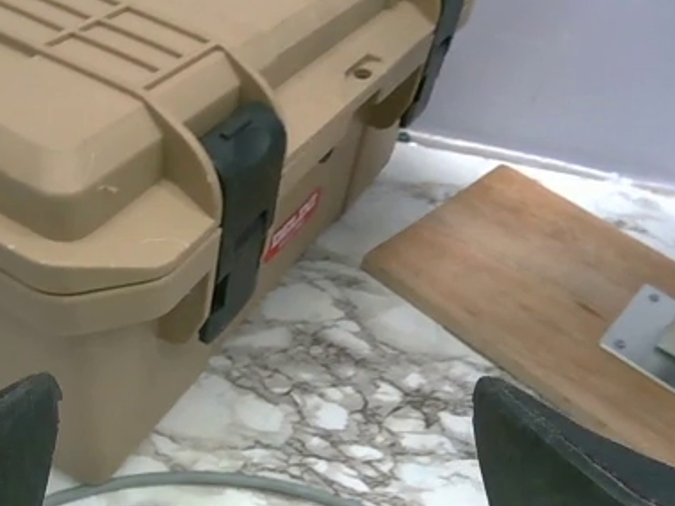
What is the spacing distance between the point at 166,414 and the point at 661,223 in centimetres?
51.3

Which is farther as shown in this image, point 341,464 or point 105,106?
point 341,464

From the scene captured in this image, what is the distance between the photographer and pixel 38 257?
0.743ft

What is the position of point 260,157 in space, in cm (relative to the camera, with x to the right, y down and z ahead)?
(-3.1, -3.8, 28.5)

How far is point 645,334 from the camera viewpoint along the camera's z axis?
1.730ft

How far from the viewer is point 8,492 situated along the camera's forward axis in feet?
0.384

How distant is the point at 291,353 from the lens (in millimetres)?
465

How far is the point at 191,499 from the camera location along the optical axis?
371 mm

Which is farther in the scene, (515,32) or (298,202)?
(515,32)

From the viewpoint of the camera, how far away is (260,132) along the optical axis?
0.290 meters

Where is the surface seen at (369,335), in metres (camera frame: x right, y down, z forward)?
(0.022, 0.059, 0.492)

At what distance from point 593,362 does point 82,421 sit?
0.351 metres

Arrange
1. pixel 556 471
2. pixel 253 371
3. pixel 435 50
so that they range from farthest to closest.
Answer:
1. pixel 435 50
2. pixel 253 371
3. pixel 556 471

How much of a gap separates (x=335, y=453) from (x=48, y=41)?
0.889 ft

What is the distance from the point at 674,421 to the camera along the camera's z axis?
18.54 inches

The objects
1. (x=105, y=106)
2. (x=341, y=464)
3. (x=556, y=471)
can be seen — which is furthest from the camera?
(x=341, y=464)

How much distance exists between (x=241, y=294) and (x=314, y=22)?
14.2cm

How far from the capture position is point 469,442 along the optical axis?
0.439 m

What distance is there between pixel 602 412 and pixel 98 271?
35.8cm

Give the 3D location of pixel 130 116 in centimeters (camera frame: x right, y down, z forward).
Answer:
(-7.5, -4.9, 25.1)

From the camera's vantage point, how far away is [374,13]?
430mm

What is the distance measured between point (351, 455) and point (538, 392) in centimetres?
14.8
